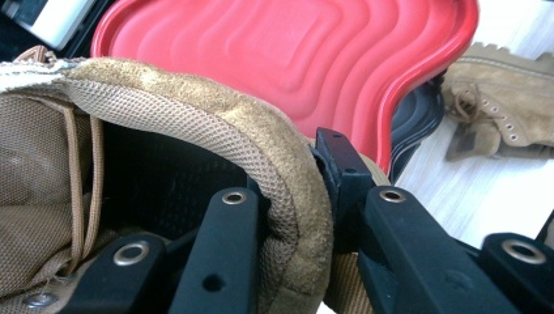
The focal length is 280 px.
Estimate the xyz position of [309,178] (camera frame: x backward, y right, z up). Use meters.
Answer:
(-0.082, 0.009, -0.006)

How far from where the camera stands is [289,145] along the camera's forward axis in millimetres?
83

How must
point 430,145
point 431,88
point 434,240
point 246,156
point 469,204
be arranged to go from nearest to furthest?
1. point 434,240
2. point 246,156
3. point 431,88
4. point 469,204
5. point 430,145

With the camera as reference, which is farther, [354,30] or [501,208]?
[501,208]

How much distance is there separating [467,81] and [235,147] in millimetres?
504

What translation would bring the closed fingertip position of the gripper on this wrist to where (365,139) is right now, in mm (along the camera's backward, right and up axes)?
(-154, 73, 19)

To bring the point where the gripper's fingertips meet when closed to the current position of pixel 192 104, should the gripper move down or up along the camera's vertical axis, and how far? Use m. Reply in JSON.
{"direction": "up", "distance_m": 0.017}

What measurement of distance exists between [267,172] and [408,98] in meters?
0.454

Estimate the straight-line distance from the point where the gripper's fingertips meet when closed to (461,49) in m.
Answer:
0.239

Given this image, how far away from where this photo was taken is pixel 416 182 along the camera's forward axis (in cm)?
53.3

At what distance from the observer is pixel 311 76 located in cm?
27.7

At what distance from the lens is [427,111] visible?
45.7cm

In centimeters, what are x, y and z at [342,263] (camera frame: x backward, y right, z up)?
(-8.9, 2.1, -3.3)

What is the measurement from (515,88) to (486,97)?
0.122 ft

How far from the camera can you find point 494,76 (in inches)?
17.20

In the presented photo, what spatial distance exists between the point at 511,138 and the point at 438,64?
259mm

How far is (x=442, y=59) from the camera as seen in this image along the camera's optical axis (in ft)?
0.842

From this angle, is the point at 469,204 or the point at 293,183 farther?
the point at 469,204

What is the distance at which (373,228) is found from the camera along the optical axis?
7.5 centimetres

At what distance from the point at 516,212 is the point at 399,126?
0.789ft

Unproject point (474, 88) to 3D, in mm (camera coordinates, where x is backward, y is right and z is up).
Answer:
(-449, 316, 110)

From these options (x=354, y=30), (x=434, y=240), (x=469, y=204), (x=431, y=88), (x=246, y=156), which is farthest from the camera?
(x=469, y=204)

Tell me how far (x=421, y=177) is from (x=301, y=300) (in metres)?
0.520

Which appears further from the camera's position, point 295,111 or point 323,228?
point 295,111

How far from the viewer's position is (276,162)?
80 mm

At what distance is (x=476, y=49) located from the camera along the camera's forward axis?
446 mm

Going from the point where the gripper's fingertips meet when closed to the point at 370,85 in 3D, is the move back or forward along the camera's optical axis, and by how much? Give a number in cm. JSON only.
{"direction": "forward", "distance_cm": 15.5}
